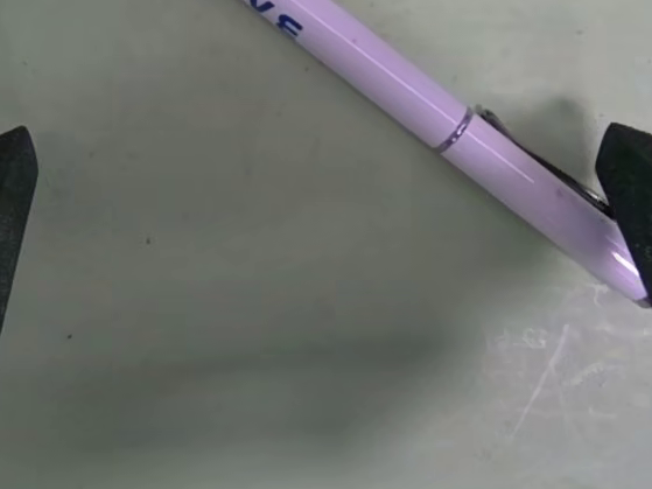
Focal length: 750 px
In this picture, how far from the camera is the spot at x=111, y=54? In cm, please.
12.6 centimetres
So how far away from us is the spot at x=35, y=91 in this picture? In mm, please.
127 millimetres
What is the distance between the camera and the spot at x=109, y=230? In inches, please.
5.3 inches
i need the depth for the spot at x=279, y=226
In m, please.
0.136 metres
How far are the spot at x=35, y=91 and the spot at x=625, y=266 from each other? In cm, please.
10.7 centimetres
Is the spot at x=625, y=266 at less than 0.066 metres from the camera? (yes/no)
no
